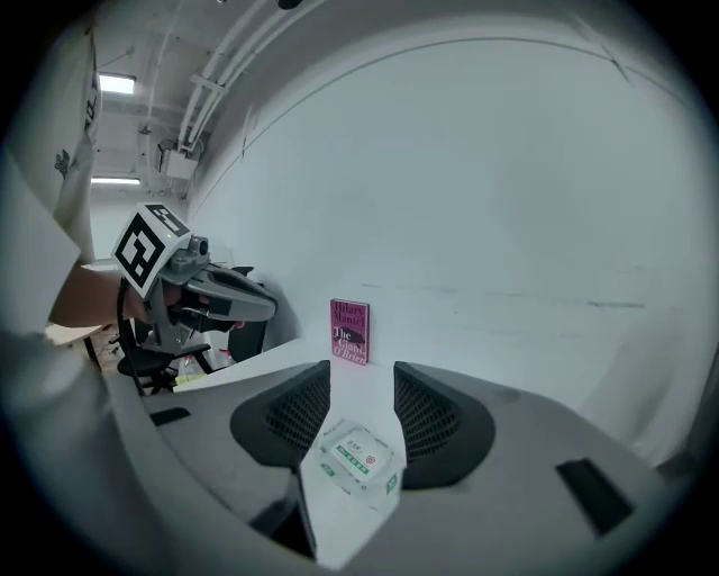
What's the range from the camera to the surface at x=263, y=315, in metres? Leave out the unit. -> 0.179
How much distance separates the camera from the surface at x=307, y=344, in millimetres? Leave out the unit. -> 771
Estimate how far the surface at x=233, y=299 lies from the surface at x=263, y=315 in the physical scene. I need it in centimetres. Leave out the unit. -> 4.0
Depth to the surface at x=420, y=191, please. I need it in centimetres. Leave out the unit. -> 47.1
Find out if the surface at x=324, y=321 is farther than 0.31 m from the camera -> Yes.
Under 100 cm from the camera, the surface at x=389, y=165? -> Yes.
